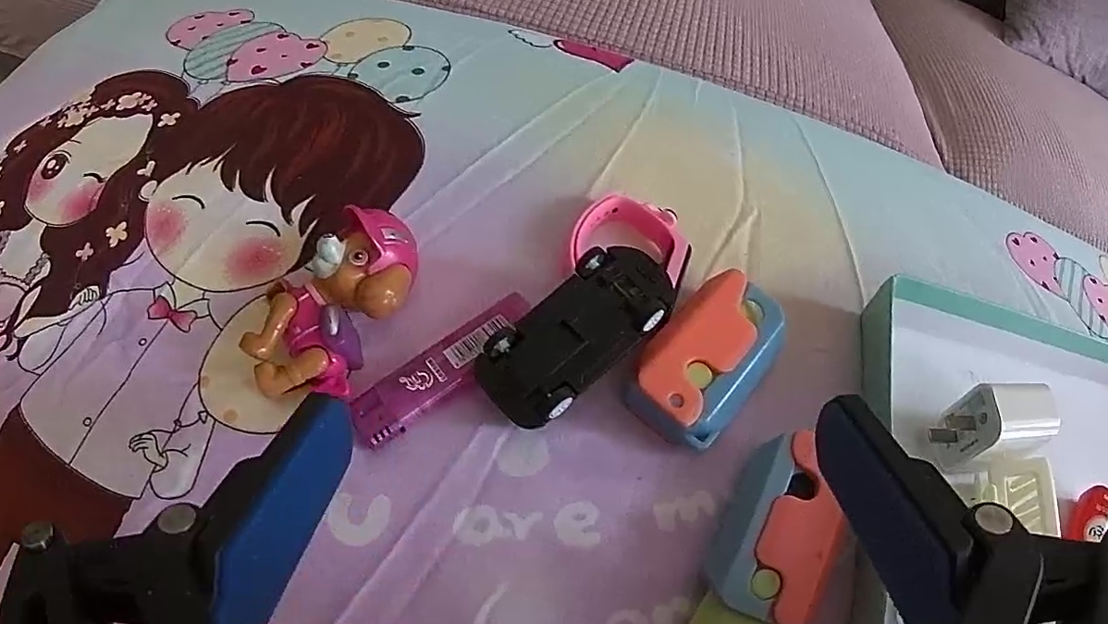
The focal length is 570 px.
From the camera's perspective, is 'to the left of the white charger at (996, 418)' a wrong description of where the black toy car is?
No
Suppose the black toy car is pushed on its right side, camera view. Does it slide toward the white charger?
No
